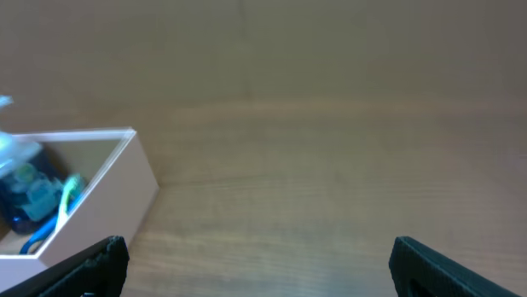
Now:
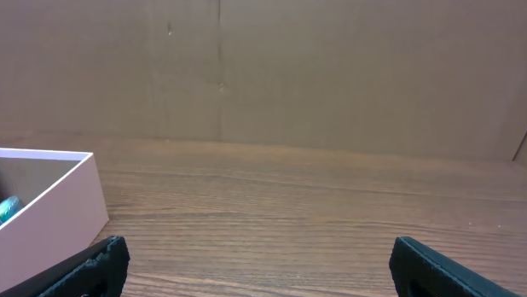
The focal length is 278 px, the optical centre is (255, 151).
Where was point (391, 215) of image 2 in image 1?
[432, 168]
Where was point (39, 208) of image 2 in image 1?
[102, 188]
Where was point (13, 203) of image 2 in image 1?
[78, 179]
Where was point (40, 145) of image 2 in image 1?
[86, 120]
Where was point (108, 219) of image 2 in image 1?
[159, 188]
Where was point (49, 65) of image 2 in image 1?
[79, 41]
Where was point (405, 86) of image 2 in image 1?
[453, 22]
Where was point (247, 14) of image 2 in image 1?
out of view
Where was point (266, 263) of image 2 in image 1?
[306, 221]
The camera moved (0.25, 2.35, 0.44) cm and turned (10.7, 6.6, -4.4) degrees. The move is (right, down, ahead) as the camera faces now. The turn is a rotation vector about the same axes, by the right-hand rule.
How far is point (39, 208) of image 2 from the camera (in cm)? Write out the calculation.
In image 1: (102, 188)
Lens distortion: small
Corrected for the turn = (102, 188) rotated by (-10.7, -6.6, 4.4) degrees = (45, 233)
Shift in y = 233 - 208 = 25 px
Pixels from centre = 233 - 151 = 82 px
Depth = (focal length * move down - pixels from centre * move ahead) / shift = (278 * 2.35 - 82 * 0.44) / 25 = (653.3 - 36.08) / 25 = 617.22 / 25 = 24.7 cm
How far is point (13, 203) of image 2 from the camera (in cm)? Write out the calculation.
In image 1: (78, 179)
Lens distortion: small
Corrected for the turn = (78, 179) rotated by (-10.7, -6.6, 4.4) degrees = (18, 221)
Shift in y = 221 - 203 = 18 px
Pixels from centre = 221 - 151 = 70 px
Depth = (focal length * move down - pixels from centre * move ahead) / shift = (278 * 2.35 - 70 * 0.44) / 18 = (653.3 - 30.8) / 18 = 622.5 / 18 = 34.6 cm
